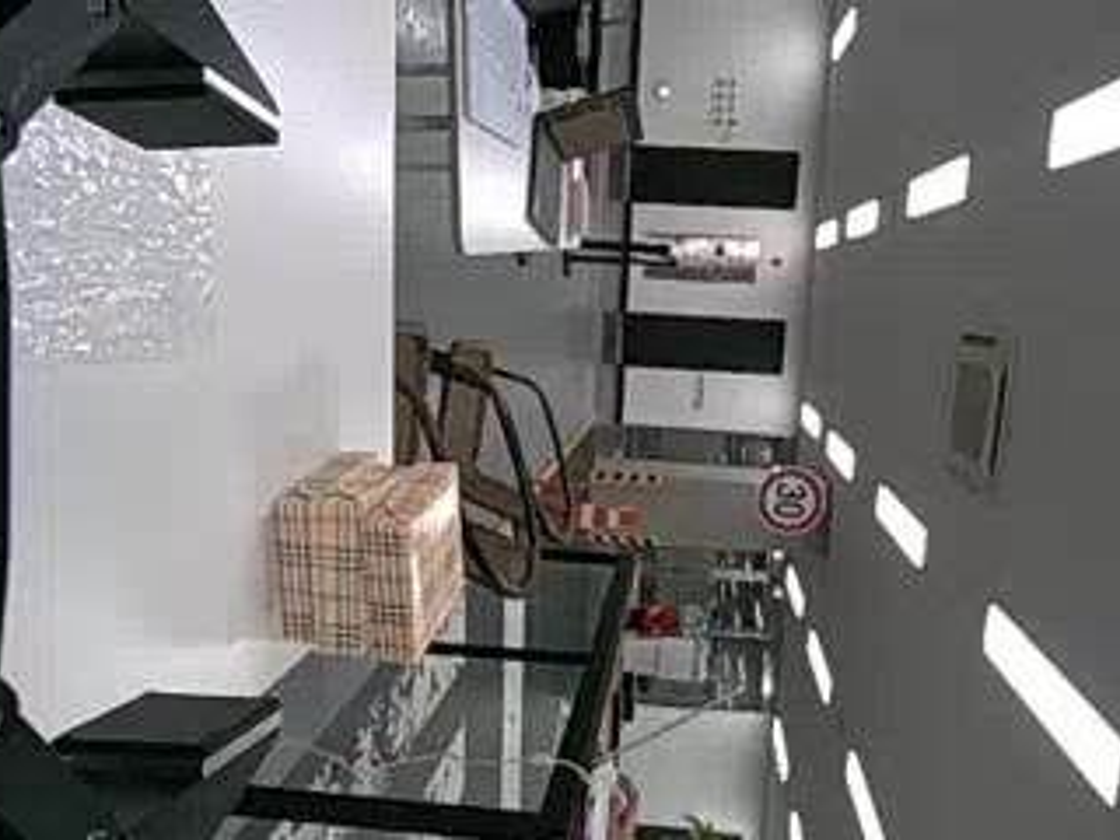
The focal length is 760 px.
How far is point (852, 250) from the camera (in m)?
7.59
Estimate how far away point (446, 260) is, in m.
3.31
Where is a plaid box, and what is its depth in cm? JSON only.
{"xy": [369, 537], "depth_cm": 46.8}
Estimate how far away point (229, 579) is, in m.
0.44
